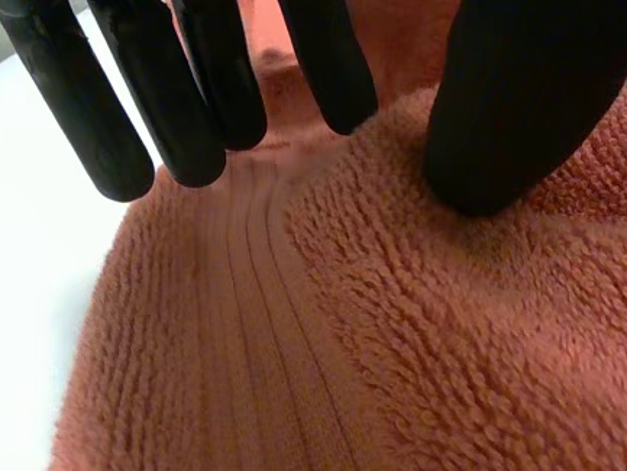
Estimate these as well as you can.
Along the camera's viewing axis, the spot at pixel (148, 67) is 0.126 meters out.
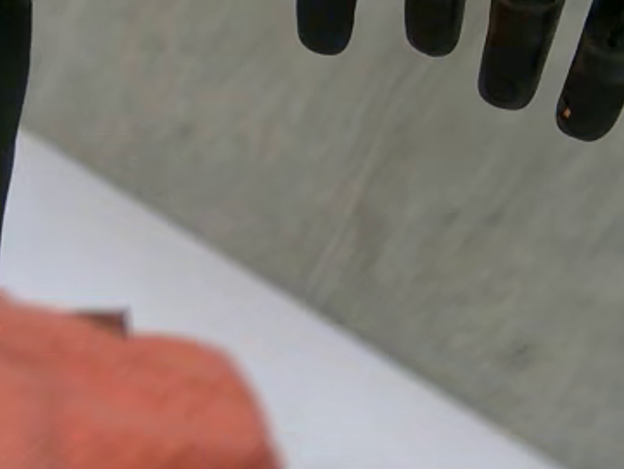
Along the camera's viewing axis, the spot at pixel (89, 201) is 0.714 meters out.
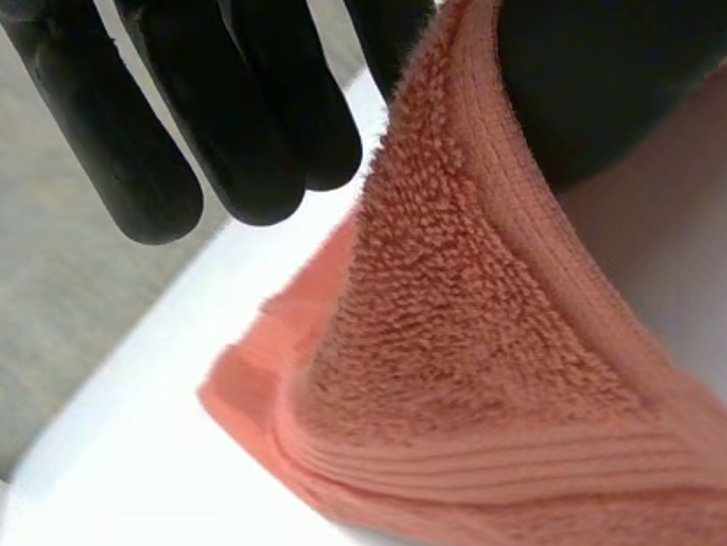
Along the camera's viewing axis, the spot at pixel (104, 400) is 0.627 meters out.
